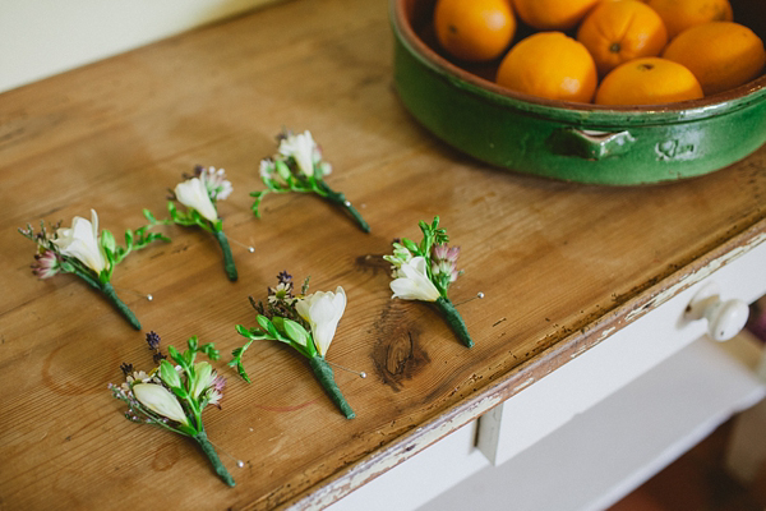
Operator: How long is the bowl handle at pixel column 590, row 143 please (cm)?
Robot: 6.1 centimetres
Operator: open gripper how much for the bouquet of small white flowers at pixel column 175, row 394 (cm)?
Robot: 6.6 centimetres
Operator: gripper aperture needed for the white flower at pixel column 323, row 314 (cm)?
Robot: 2.7 centimetres
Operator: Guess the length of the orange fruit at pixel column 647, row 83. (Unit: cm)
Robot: 7.3 centimetres
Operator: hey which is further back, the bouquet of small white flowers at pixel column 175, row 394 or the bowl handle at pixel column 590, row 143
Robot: The bowl handle
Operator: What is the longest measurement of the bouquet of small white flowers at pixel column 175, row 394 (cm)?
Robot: 10.8 centimetres
